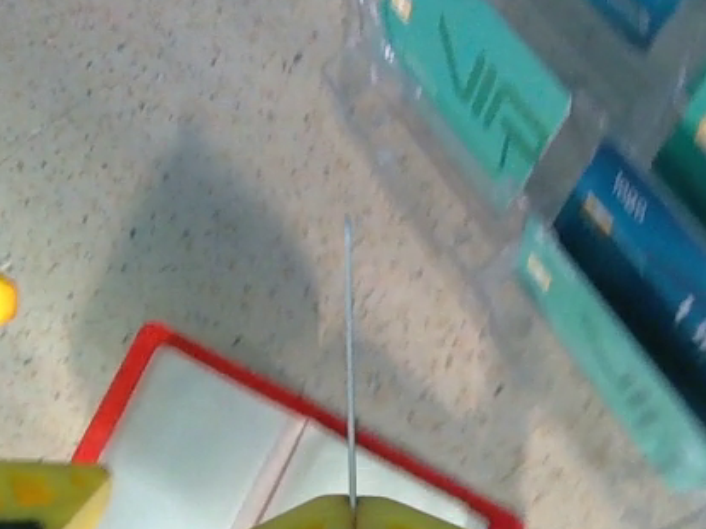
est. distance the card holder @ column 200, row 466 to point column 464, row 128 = 6.0 inches
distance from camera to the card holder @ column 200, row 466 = 9.5 inches
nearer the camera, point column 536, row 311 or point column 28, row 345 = point column 536, row 311
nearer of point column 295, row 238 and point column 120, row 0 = point column 295, row 238
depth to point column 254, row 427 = 9.5 inches
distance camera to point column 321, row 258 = 10.4 inches
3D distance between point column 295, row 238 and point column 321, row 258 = 0.6 inches
